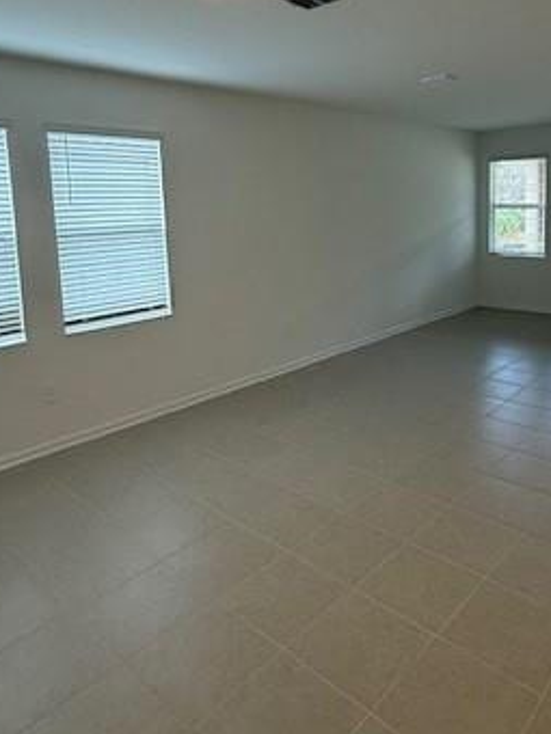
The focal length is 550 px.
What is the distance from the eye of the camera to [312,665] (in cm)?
211

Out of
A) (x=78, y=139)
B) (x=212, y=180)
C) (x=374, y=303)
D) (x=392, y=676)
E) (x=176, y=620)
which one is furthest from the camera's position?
(x=374, y=303)

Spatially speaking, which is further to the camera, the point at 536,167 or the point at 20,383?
the point at 536,167

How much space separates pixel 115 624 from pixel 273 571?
64 cm

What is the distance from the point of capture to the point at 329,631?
2242 mm

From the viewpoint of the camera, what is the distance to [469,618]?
221cm

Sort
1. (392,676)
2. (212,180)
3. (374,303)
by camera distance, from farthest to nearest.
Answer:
(374,303), (212,180), (392,676)

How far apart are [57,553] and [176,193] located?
8.39 feet

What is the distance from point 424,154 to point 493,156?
53.4 inches

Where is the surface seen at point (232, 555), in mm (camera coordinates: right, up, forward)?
(-171, -817, 2745)

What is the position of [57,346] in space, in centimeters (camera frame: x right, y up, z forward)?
(-141, 19, 388)

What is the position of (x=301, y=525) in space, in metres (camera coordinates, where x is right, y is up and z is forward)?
(0.15, -0.74, 2.91)

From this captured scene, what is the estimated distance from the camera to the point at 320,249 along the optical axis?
211 inches

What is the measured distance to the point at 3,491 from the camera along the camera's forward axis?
3531 mm

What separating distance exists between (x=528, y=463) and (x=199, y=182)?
10.3 ft

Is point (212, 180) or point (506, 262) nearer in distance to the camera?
point (212, 180)

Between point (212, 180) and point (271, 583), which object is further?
point (212, 180)

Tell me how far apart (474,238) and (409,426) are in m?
4.50

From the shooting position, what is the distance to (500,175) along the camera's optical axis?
6.97m

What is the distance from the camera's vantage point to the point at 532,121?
238 inches

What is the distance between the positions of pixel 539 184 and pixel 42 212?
19.5 ft

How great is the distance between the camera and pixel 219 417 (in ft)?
14.3

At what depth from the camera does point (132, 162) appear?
13.0 ft
